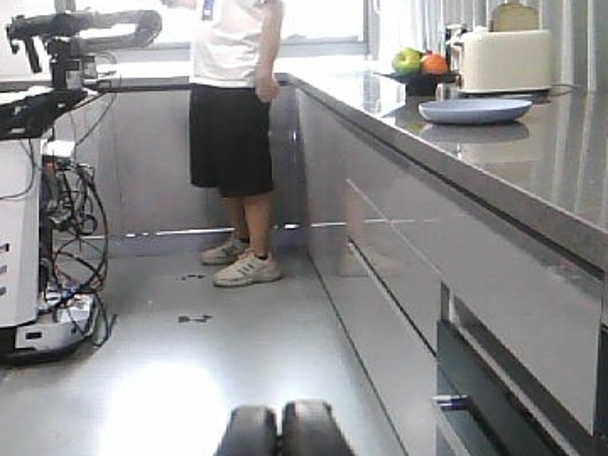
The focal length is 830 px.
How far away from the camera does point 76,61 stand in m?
2.482

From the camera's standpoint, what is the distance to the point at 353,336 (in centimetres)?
249.5

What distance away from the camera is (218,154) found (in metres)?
3.321

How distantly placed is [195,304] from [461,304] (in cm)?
187.2

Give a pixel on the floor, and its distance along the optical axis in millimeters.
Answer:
(144, 423), 2137 millimeters

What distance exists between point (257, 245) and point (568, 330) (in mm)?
2529

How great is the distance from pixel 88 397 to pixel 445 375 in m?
1.209

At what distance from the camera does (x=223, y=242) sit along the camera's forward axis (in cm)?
383.7

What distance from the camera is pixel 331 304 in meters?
2.981

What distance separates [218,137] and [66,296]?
0.908 metres

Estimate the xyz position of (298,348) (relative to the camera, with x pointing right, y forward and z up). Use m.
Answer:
(-0.018, 2.609, -0.379)

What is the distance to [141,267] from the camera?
11.784 ft

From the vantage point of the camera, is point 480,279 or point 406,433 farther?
point 406,433

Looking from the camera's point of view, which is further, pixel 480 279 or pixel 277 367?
pixel 277 367

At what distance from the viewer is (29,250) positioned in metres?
2.548

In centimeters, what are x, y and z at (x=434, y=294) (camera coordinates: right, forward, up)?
(23.2, 149.0, -11.9)

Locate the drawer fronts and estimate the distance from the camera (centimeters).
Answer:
(499,304), 114.5 centimeters

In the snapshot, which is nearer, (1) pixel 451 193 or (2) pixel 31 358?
(1) pixel 451 193

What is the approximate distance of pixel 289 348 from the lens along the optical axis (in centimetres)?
261.1
